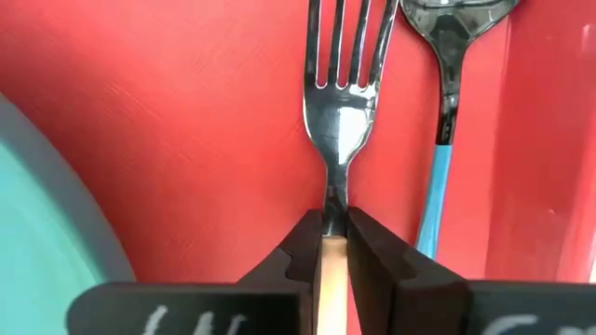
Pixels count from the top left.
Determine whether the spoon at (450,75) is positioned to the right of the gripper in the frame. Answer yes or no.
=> yes
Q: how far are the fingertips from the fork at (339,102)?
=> Around 4.2 cm, I'd say.
